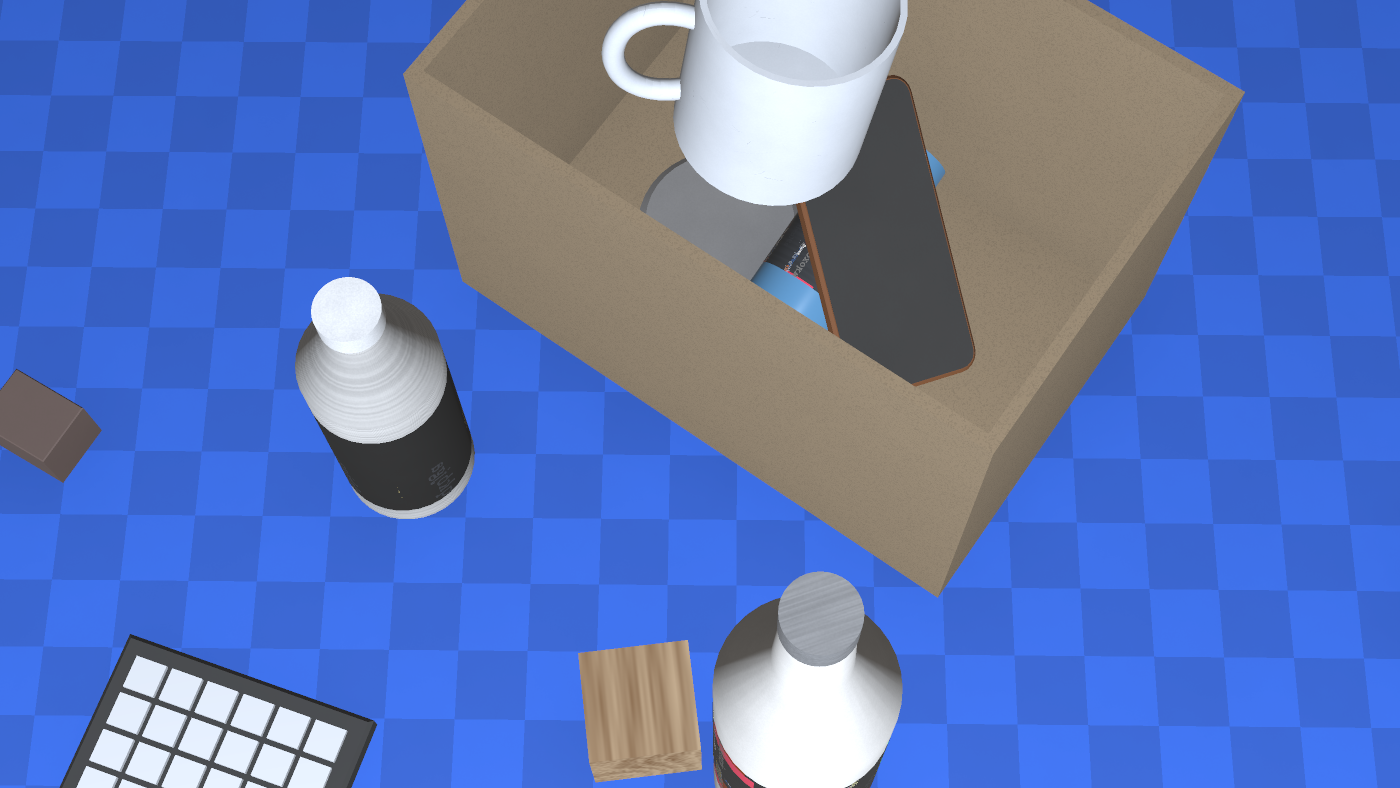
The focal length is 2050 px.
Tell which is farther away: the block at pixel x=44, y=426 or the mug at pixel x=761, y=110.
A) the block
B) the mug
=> A) the block
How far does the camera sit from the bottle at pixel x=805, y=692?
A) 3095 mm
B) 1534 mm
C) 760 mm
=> C) 760 mm
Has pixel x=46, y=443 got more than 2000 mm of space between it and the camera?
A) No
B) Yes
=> A) No
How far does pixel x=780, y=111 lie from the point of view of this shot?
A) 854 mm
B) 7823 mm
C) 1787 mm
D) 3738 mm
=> A) 854 mm
